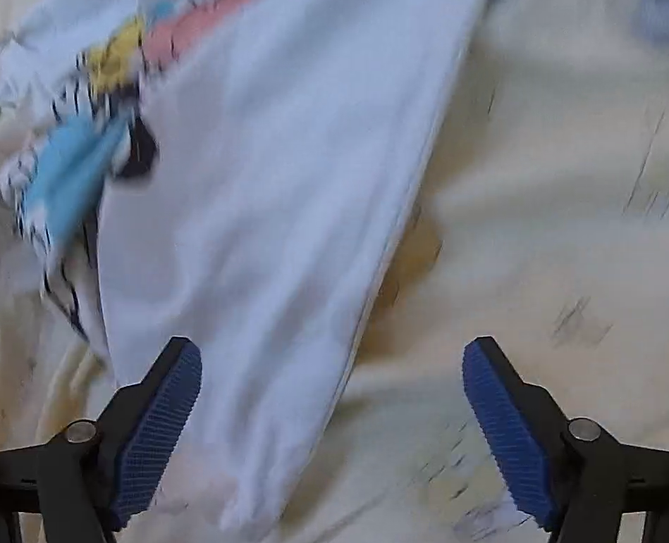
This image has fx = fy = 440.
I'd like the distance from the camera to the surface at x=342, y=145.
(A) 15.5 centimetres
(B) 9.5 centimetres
(A) 15.5 centimetres
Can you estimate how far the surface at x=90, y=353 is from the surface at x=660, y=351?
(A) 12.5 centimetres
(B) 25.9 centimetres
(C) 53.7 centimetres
(B) 25.9 centimetres
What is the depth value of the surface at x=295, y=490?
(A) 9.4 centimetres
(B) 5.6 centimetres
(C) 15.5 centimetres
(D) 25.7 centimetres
(C) 15.5 centimetres
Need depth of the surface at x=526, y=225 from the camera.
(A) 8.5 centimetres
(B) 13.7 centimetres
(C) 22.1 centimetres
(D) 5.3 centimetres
(B) 13.7 centimetres
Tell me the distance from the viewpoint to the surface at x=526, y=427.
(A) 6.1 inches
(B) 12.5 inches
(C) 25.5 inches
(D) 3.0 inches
(D) 3.0 inches
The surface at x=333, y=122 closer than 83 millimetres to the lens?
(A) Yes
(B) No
(B) No
